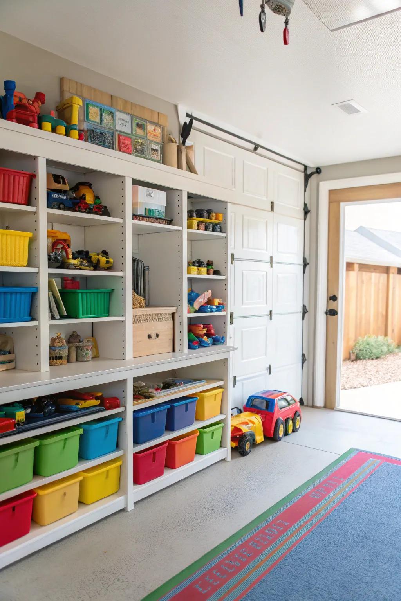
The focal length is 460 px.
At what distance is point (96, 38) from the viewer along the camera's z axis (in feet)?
8.05

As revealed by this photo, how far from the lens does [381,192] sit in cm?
466

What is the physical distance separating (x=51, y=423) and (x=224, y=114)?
2596 mm

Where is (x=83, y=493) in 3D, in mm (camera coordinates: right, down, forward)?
(-626, 1031, 2479)

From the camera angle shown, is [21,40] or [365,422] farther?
[365,422]

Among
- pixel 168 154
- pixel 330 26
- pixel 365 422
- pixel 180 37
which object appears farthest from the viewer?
pixel 365 422

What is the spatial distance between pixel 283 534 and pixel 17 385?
4.99ft

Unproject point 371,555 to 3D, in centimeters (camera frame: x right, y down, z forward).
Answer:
(82, 123, 223)

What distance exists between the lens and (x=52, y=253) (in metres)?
2.46

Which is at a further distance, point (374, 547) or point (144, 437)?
point (144, 437)

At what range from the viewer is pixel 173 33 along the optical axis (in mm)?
2404

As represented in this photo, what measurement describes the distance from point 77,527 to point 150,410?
0.72 metres

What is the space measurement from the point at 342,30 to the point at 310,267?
2964mm

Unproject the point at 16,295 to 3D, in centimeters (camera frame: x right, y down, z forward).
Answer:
(-88, -3, 221)

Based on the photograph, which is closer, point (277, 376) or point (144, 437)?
point (144, 437)

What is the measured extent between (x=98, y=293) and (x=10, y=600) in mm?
1477

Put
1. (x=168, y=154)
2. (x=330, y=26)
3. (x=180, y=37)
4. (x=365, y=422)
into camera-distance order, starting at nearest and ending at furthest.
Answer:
(x=330, y=26) < (x=180, y=37) < (x=168, y=154) < (x=365, y=422)

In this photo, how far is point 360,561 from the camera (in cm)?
218

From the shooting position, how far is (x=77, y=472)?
241 cm

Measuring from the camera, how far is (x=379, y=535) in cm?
241

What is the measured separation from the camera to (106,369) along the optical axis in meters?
2.42

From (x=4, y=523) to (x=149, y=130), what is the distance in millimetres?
2386

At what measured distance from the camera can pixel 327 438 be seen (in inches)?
155
